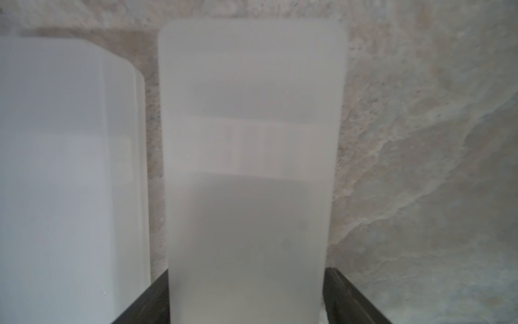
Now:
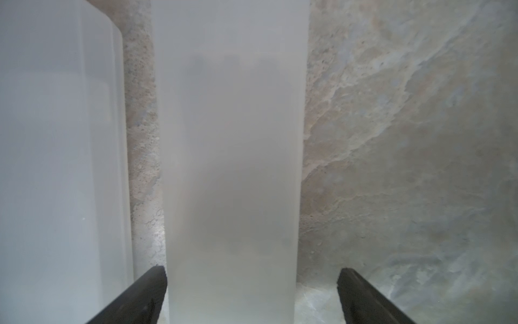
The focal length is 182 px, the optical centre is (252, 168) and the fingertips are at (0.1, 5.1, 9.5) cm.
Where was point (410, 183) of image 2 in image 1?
[463, 245]
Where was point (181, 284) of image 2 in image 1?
out of view
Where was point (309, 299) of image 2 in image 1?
out of view
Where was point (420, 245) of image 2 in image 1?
[470, 309]
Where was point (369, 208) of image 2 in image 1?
[415, 270]
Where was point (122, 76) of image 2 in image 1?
[143, 124]
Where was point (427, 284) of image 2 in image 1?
out of view
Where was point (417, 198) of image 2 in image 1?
[470, 260]
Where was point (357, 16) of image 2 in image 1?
[412, 63]
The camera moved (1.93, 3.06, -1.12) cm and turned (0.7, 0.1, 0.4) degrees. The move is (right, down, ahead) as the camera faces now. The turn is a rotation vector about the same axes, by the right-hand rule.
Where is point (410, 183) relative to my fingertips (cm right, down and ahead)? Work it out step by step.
In image 1: (463, 245)
Lens distortion: small
Corrected for the turn = (463, 245) rotated by (-0.7, -0.1, -0.4) degrees = (464, 246)
Disparity in y = 246 - 183 = 63 px
Pixels from centre = 246 - 168 = 78 px
Depth = (focal length * move down - pixels from centre * move ahead) / disparity = (182 * 3.06 - 78 * (-1.12)) / 63 = (556.92 - (-87.36)) / 63 = 644.28 / 63 = 10.2 cm
Right of the camera = (x - centre x) * depth / focal length = (410 - 252) * 10.2 / 182 = 8.9 cm
Down from the camera = (y - centre y) * depth / focal length = (183 - 168) * 10.2 / 182 = 0.8 cm
Offset = (right, down, depth) - fingertips = (8.9, 0.8, 10.2) - (0.1, 5.1, 9.5) = (8.8, -4.3, 0.7) cm
Would the fingertips close on that exact spot? no
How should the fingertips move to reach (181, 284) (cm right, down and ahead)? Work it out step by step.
In image 1: out of view, so can't triangulate
Depth ~ 12.0 cm
Right of the camera ~ -4.7 cm
Down from the camera ~ 7.1 cm
Offset = (right, down, depth) - fingertips = (-4.7, 7.1, 12.0) - (0.1, 5.1, 9.5) = (-4.8, 2.0, 2.5) cm
Would the fingertips close on that exact spot? no
